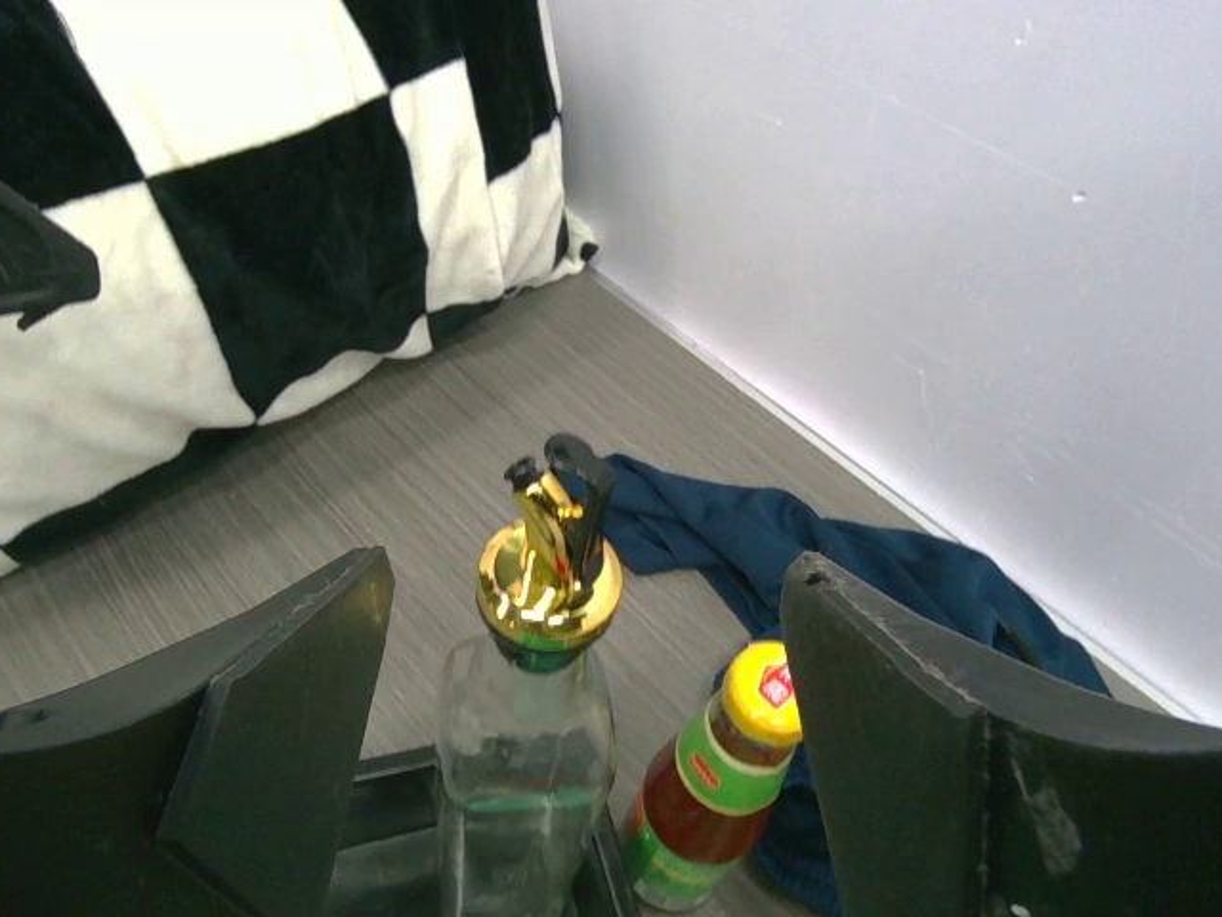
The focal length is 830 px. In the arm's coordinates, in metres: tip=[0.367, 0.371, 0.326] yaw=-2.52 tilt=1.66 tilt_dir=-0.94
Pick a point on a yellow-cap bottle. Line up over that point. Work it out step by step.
Yellow-cap bottle: at (711, 782)
Spot straight below the gripper: below the picture
Offset right in the picture ≈ 0.070 m
Offset up in the picture ≈ 0.037 m
Picture right, in the arm's axes = (cos(yaw), sin(yaw)) = (cos(-2.52), sin(-2.52)) = (-0.813, -0.582)
Picture up, in the arm's axes = (-sin(yaw), cos(yaw)) = (0.582, -0.813)
Move = offset right × picture right + offset up × picture up = 0.070 × (-0.813, -0.582) + 0.037 × (0.582, -0.813) = (-0.035, -0.071) m
Goal = tip + move = (0.367, 0.371) + (-0.035, -0.071) = (0.332, 0.300) m
Distance to move = √((-0.035)² + (-0.071)²) = 0.079 m
Lined up before the move (within 0.02 m)? 0.079 ≥ 0.02, so no
